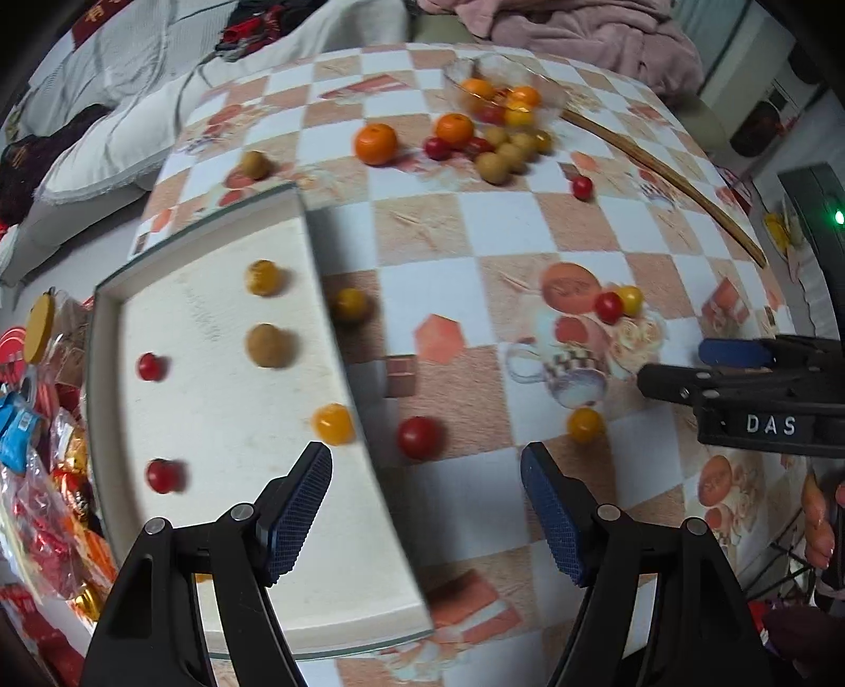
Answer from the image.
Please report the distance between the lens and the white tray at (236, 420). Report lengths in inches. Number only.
6.9

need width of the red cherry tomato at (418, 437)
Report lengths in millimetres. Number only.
24

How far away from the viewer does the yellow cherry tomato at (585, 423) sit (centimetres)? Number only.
17.1

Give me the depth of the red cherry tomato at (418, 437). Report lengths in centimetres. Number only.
16.6

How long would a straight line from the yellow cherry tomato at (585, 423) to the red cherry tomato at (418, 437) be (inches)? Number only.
3.8

